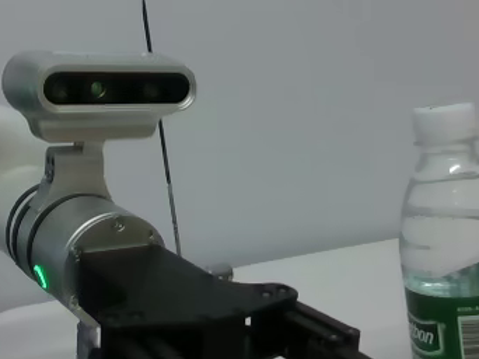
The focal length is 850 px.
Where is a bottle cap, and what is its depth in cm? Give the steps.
Pixel: (439, 125)
Edge pixels: (415, 127), (476, 121)
Apparent span = √((476 − 415)² + (127 − 121)²) = 61 px
True span ≈ 3.1 cm
Depth = focal length × true span / apparent span = 850 × 3.1 / 61 = 43.2 cm
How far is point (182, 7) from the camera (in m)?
0.831
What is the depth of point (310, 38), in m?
0.848
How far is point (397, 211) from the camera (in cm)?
88.7
